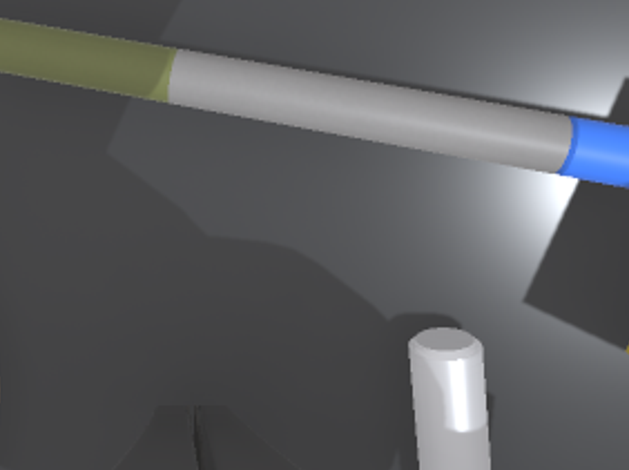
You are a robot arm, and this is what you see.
Question: What is the Euclidean distance between the pen at (311, 101) and the surface at (119, 206) in millimetres?
Answer: About 43 mm.

Question: What's the distance to the pen at (311, 101) from the camera position in millimetres?
Answer: It's roughly 121 mm from the lens.

Question: In three-dimensional space, how far apart are the surface at (3, 446) and the surface at (47, 41) in millimetres?
Answer: Estimated: 90 mm.

